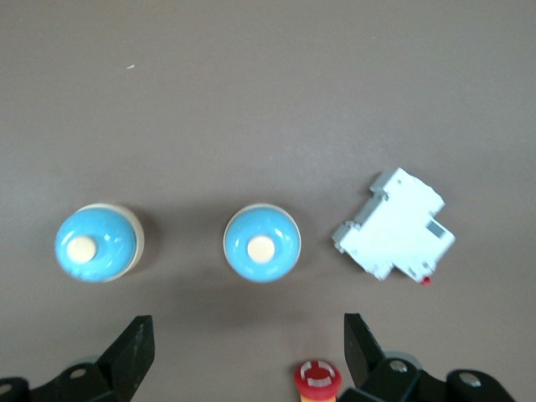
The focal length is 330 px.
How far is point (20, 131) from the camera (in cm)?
26.9
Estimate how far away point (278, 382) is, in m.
0.278
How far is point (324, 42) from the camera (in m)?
0.263
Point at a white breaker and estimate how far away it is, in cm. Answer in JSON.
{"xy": [394, 236], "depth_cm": 23.7}
